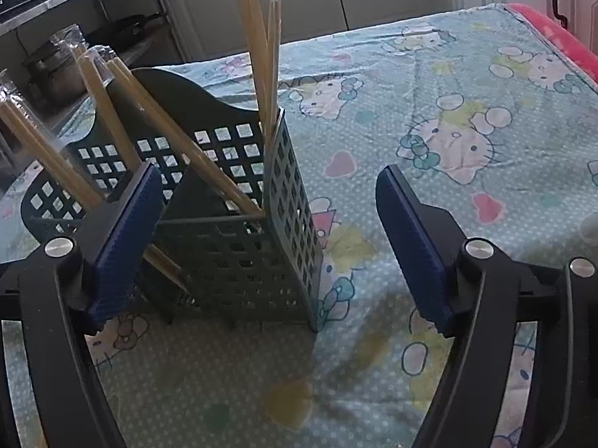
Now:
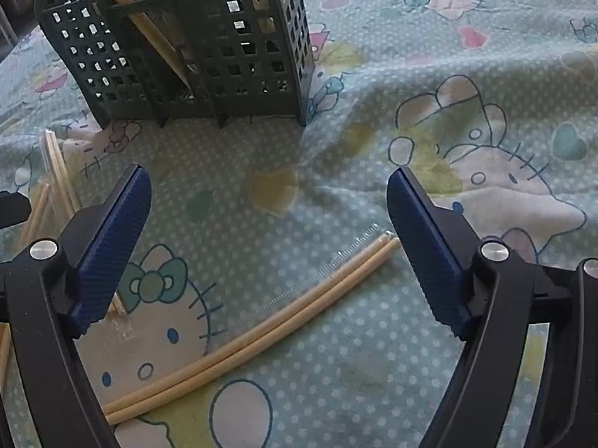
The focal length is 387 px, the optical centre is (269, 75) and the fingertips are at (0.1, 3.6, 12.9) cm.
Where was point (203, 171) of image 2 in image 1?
[217, 381]
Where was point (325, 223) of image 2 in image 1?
[340, 436]
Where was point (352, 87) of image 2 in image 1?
[364, 292]
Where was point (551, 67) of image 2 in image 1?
[569, 243]
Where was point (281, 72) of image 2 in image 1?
[286, 286]
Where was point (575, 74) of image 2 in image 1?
[594, 244]
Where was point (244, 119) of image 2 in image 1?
[253, 324]
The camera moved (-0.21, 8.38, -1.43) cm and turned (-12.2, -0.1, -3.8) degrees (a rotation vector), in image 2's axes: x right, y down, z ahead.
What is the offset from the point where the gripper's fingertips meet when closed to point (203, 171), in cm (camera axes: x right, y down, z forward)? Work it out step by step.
Same point in image 1: (217, 381)
Lens distortion: too large to triangulate
Depth by eye ≈ 22.8 cm
Right of the camera ≈ -4.0 cm
Down from the camera ≈ 5.9 cm
Offset = (right, down, depth) - fingertips = (-4.0, 5.9, 22.8) - (0.1, 3.6, 12.9) = (-4.1, 2.3, 9.9) cm
Would the fingertips close on that exact spot? no
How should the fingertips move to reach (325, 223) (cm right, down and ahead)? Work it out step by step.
Same point in image 1: (340, 436)
Lens distortion: too large to triangulate
Depth by eye ≈ 18.0 cm
Right of the camera ≈ 2.8 cm
Down from the camera ≈ 7.3 cm
Offset = (right, down, depth) - fingertips = (2.8, 7.3, 18.0) - (0.1, 3.6, 12.9) = (2.7, 3.7, 5.1) cm
Would the fingertips close on that exact spot? no
